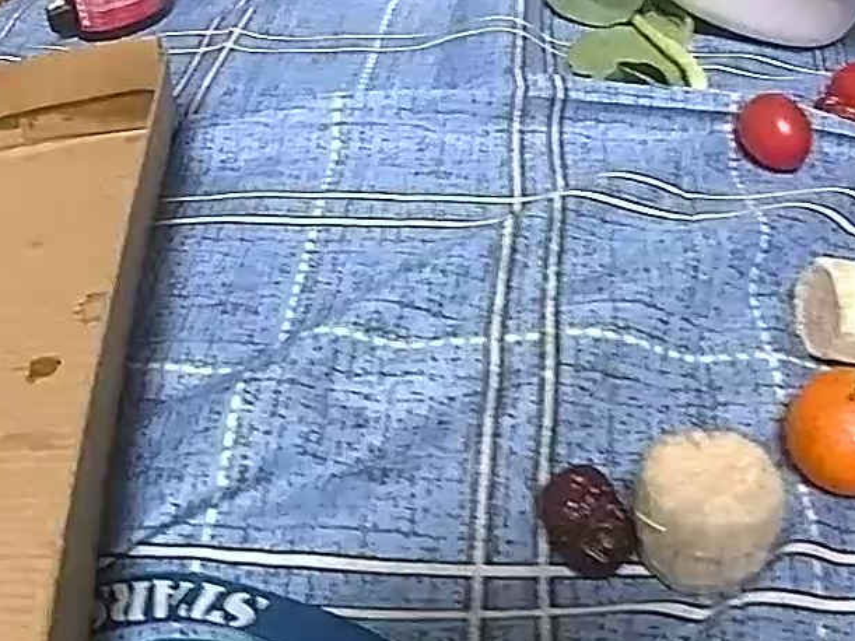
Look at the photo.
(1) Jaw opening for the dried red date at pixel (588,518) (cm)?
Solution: approximately 2.1 cm
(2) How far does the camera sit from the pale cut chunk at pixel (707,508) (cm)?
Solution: approximately 17.9 cm
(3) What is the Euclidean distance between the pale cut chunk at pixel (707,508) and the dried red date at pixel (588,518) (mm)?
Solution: approximately 29 mm
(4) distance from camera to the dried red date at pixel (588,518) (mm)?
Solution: approximately 196 mm
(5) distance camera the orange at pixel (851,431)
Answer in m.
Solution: approximately 0.199 m
